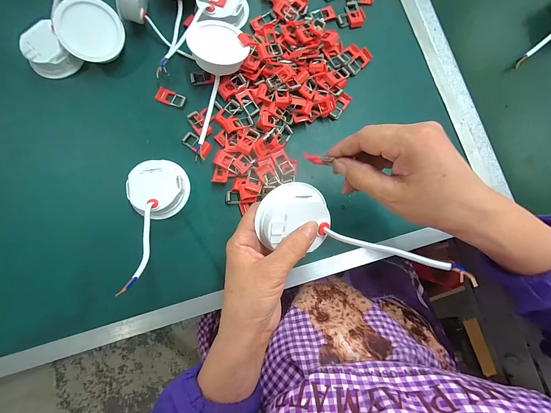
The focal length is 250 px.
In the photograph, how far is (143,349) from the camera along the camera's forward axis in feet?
3.258

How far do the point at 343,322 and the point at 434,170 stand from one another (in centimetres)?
21.0

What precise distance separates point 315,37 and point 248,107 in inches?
4.99

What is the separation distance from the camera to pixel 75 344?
294 mm

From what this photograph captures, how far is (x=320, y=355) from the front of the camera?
271 mm

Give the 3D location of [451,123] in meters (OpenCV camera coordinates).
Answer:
(0.229, -0.108, 0.332)

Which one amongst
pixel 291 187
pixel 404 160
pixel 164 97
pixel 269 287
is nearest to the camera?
pixel 404 160

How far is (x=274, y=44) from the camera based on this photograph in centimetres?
33.3

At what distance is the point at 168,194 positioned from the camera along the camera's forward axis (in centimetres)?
29.1

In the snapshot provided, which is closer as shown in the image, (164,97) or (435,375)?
(435,375)

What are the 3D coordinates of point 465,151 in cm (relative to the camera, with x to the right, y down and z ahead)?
(24.4, -7.1, 32.7)

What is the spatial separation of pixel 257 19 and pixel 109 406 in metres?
1.330

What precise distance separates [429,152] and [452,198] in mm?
36

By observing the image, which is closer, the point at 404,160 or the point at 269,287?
the point at 404,160

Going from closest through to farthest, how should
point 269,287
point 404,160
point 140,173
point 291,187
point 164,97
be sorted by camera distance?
1. point 404,160
2. point 269,287
3. point 291,187
4. point 140,173
5. point 164,97

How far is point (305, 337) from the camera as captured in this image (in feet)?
0.949

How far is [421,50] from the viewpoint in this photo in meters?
0.345

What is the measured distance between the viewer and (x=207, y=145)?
317 mm

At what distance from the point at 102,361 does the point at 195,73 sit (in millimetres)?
1154

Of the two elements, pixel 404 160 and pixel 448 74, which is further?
pixel 448 74

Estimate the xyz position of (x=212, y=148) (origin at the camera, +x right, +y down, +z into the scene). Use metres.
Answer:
(-0.079, -0.074, 0.321)

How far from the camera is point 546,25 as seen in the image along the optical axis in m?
0.373

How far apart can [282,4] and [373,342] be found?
0.434m
